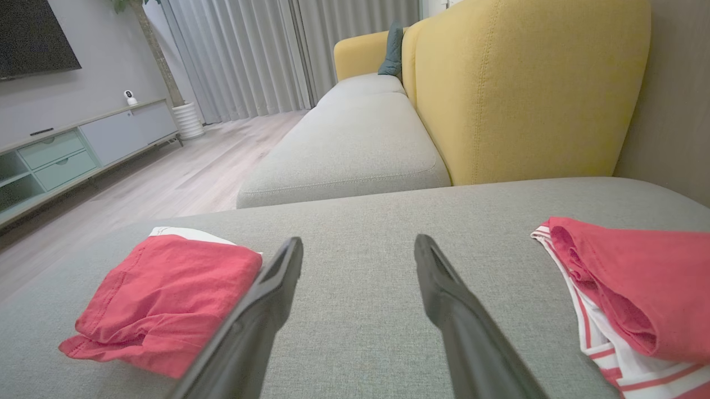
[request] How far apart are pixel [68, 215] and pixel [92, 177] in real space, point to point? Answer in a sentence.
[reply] Measured point to point, pixel [68, 215] and pixel [92, 177] are 1.7 feet apart.
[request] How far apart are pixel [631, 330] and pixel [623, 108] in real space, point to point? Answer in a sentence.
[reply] Measured point to point, pixel [631, 330] and pixel [623, 108] are 1.6 feet apart.
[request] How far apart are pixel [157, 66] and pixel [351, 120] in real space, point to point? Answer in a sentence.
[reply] Measured point to point, pixel [157, 66] and pixel [351, 120] are 10.8 feet apart.
